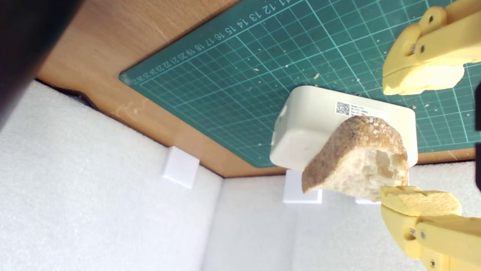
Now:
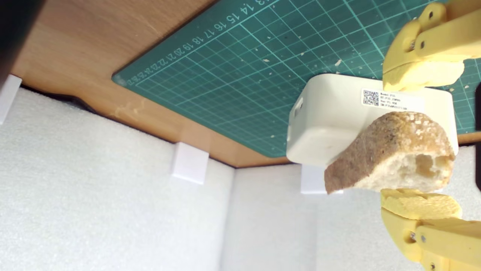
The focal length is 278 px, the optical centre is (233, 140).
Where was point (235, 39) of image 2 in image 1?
[231, 48]
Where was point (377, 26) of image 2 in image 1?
[348, 46]
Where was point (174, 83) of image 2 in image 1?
[175, 85]
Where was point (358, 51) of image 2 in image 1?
[332, 67]
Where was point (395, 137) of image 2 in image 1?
[355, 134]
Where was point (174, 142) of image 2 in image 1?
[168, 146]
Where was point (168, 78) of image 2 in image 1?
[170, 80]
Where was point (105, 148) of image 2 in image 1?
[102, 143]
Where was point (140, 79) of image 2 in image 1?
[144, 80]
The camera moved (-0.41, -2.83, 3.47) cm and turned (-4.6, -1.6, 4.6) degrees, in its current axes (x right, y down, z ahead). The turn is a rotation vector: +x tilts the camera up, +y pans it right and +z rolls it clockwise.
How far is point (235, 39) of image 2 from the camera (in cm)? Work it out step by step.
In image 1: (231, 48)
Lens distortion: small
With the camera's turn undone = (231, 48) rotated by (4.6, 1.6, -4.6) degrees = (230, 23)
Disparity in y = 23 - 39 = -16 px
Pixels from centre = 23 - 140 = -117 px
Depth = (focal length * move down - pixels from centre * move ahead) / disparity = (278 * (-2.83) - (-117) * 3.47) / (-16) = (-786.74 - (-405.99)) / (-16) = -380.75 / (-16) = 23.8 cm
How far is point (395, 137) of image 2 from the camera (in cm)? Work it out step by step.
In image 1: (355, 134)
Lens distortion: small
With the camera's turn undone = (355, 134) rotated by (4.6, 1.6, -4.6) degrees = (363, 101)
Disparity in y = 101 - 137 = -36 px
Pixels from centre = 101 - 140 = -39 px
Depth = (focal length * move down - pixels from centre * move ahead) / disparity = (278 * (-2.83) - (-39) * 3.47) / (-36) = (-786.74 - (-135.33)) / (-36) = -651.41 / (-36) = 18.1 cm
